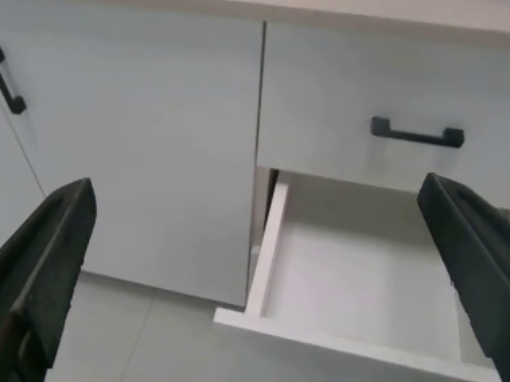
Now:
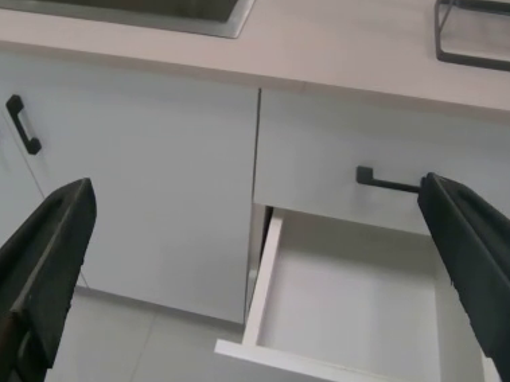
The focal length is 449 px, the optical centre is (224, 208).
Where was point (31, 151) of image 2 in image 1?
[15, 111]
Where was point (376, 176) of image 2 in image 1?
[393, 127]
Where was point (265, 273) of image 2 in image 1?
[269, 247]
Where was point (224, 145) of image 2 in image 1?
[224, 96]
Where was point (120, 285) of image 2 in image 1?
[115, 267]
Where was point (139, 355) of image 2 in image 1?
[135, 342]
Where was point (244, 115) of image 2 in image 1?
[246, 57]
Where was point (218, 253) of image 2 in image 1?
[219, 226]
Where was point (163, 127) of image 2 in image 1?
[157, 75]
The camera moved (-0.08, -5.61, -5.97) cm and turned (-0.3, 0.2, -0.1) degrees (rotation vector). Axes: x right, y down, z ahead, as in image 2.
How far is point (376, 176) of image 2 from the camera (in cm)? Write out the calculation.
In image 1: (393, 127)
Lens distortion: small
With the camera's turn undone = (393, 127) rotated by (0.3, -0.2, 0.1) degrees = (392, 125)
Parallax in y = 125 - 176 = -51 px
Pixels from centre = 125 - 208 = -83 px
Depth = (focal length * move down - pixels from centre * move ahead) / parallax = (449 * (-5.61) - (-83) * (-5.97)) / (-51) = (-2518.89 - 495.51) / (-51) = -3014.4 / (-51) = 59.1 cm
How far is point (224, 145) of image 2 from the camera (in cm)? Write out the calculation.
In image 1: (224, 96)
Lens distortion: small
With the camera's turn undone = (224, 96) rotated by (0.3, -0.2, 0.1) degrees = (223, 93)
Parallax in y = 93 - 145 = -52 px
Pixels from centre = 93 - 208 = -115 px
Depth = (focal length * move down - pixels from centre * move ahead) / parallax = (449 * (-5.61) - (-115) * (-5.97)) / (-52) = (-2518.89 - 686.55) / (-52) = -3205.44 / (-52) = 61.6 cm
